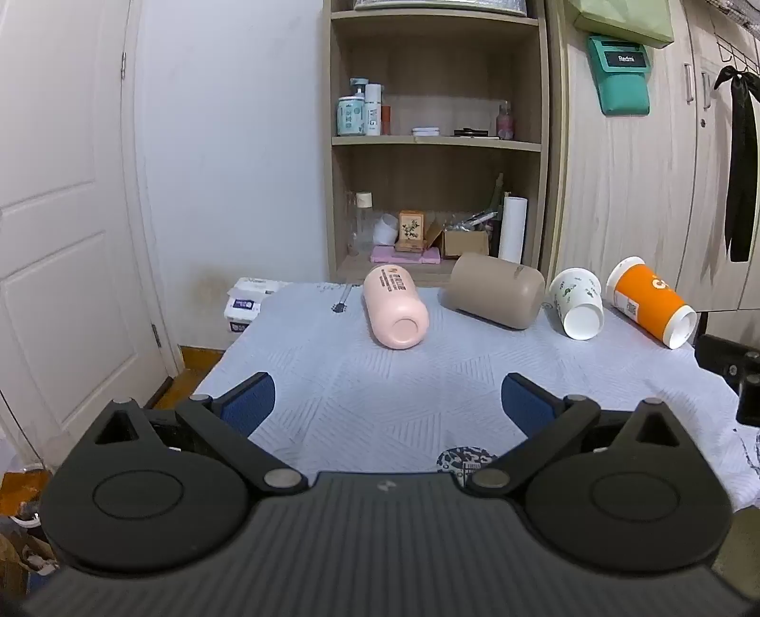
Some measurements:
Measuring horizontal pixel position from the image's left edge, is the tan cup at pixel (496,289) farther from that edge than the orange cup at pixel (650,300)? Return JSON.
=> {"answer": "no"}
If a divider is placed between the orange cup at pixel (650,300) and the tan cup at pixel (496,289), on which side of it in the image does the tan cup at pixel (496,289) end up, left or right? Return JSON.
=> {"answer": "left"}
